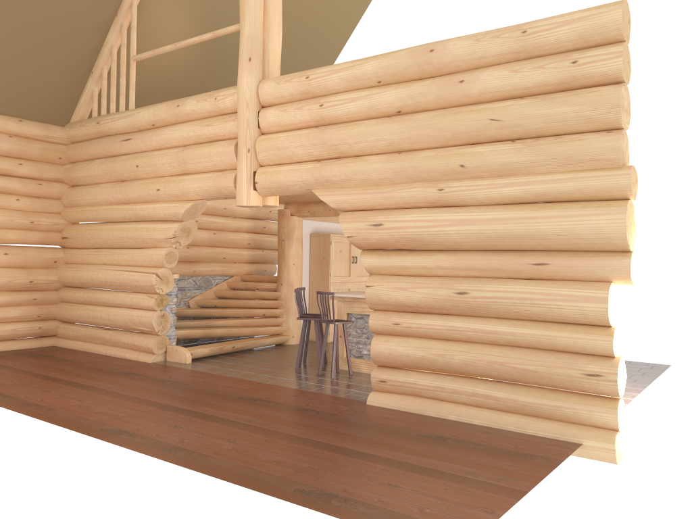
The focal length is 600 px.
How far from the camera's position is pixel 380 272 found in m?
7.71

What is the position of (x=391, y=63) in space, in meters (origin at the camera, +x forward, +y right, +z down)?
(7.56, 0.58, -2.47)

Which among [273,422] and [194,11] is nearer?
[273,422]

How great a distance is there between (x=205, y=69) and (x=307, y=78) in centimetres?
584

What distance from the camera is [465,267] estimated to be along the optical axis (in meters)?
6.98

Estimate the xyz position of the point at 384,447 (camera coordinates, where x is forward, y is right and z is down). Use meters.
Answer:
(5.80, 0.38, 1.81)

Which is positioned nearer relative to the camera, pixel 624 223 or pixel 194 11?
pixel 624 223

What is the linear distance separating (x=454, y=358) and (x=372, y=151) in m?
2.85

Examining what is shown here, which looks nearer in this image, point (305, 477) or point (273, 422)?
point (305, 477)

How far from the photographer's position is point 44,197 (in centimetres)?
1176

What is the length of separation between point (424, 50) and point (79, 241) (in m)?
7.96

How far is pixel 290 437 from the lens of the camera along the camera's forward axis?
605cm

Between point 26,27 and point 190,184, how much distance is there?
13.6ft

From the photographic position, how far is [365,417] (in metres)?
6.90

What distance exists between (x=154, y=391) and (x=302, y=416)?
236cm

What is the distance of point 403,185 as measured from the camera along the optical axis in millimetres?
7464

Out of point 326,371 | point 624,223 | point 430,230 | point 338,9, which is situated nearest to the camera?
point 624,223

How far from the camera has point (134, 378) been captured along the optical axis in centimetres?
885

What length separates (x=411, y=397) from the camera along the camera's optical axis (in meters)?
7.30

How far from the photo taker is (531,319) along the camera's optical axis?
6.53m

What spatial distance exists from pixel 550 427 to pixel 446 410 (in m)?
1.19

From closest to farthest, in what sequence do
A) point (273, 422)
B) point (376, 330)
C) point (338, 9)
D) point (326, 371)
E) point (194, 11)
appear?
point (273, 422)
point (376, 330)
point (326, 371)
point (194, 11)
point (338, 9)

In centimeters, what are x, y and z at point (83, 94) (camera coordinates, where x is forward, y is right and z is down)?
(1182, -518, -325)
